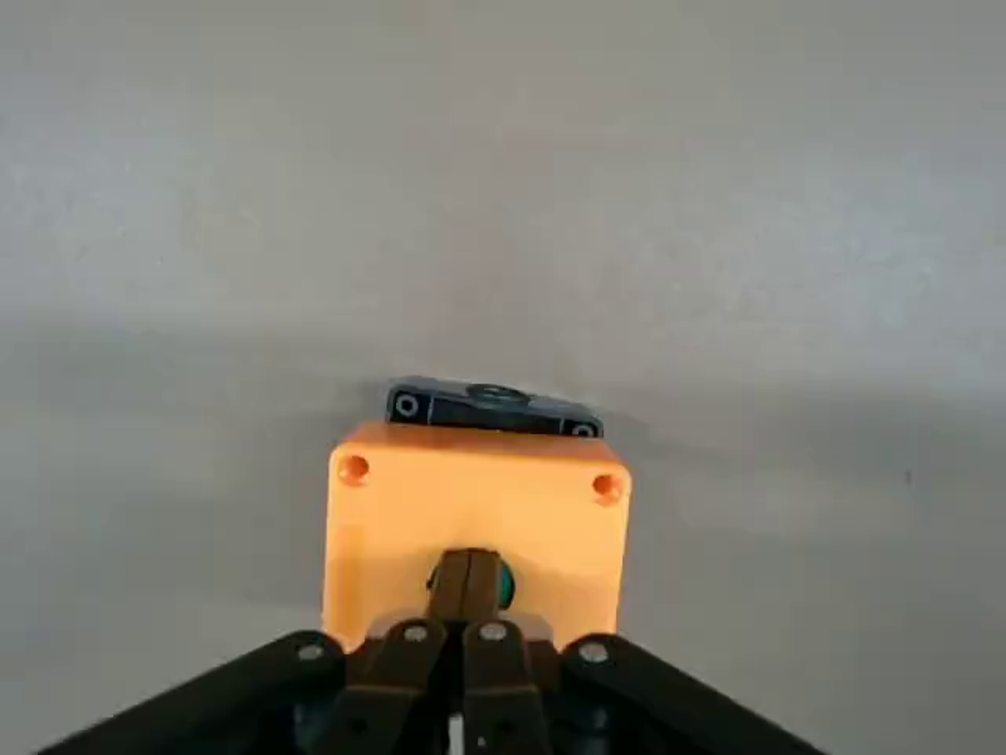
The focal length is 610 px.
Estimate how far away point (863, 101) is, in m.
0.218
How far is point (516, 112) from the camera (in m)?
0.215
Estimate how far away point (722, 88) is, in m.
0.216
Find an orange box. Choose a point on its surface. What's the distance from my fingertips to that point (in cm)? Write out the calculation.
Where the fingertips would meet: at (473, 584), depth ≈ 15.6 cm
Orange box: at (417, 491), depth ≈ 15.3 cm
Forward = object depth - fingertip depth = 15.3 - 15.6 = -0.3 cm
Right of the fingertips ≈ -1.4 cm
Down from the fingertips ≈ -2.4 cm
Straight-line distance = √(forward² + right² + down²) = √((-0.3)² + (-1.4)² + (-2.4)²) = 2.8 cm
